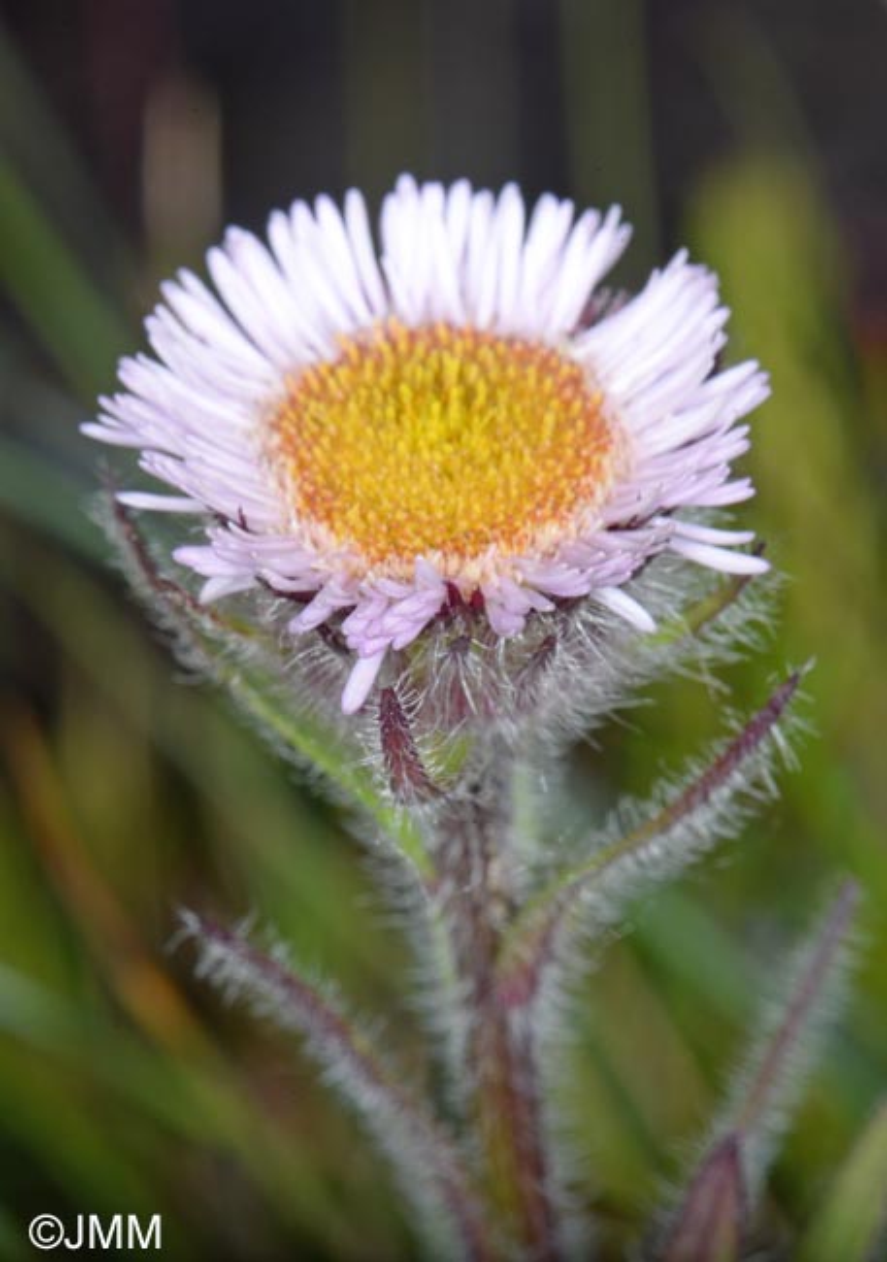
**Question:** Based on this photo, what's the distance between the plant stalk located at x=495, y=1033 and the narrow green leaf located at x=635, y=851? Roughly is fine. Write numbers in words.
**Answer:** Eleven millimetres

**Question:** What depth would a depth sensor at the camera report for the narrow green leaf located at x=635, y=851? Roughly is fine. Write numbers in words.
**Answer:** Eighty-seven millimetres

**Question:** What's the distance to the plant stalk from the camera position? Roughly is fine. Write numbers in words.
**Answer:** Ninety-four millimetres

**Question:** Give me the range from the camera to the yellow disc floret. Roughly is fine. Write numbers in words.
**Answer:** Eighty-nine millimetres

